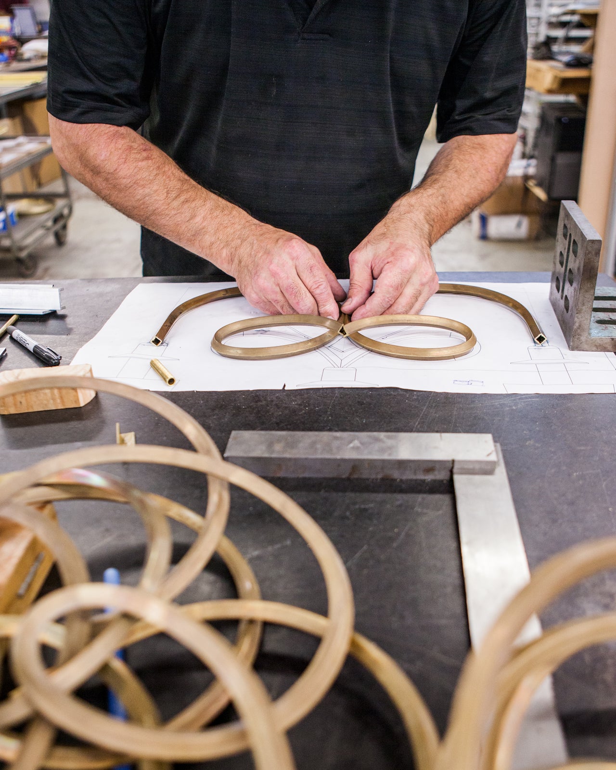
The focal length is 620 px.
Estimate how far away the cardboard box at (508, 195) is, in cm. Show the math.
Endpoints: (480, 206), (544, 204)
Actual size ≈ 33.1 cm
Apparent size = sqrt((544 - 480)^2 + (206 - 204)^2) = 64 px
Distance from the camera = focal length * actual size / apparent size = 620 * 33.1 / 64 = 320.7 cm
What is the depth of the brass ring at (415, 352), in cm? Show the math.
Endpoints: (342, 331), (476, 338)
Actual size ≈ 17.9 cm
Apparent size = sqrt((476 - 342)^2 + (338 - 331)^2) = 134 px
Distance from the camera = focal length * actual size / apparent size = 620 * 17.9 / 134 = 82.8 cm
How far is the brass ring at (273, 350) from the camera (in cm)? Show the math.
Endpoints: (211, 342), (340, 331)
Actual size ≈ 17.4 cm
Apparent size = sqrt((340 - 211)^2 + (342 - 331)^2) = 129 px
Distance from the camera = focal length * actual size / apparent size = 620 * 17.4 / 129 = 83.6 cm
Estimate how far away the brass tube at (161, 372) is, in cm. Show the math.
Endpoints: (151, 359), (174, 384)
Actual size ≈ 4.2 cm
Apparent size = sqrt((174 - 151)^2 + (384 - 359)^2) = 34 px
Distance from the camera = focal length * actual size / apparent size = 620 * 4.2 / 34 = 76.6 cm
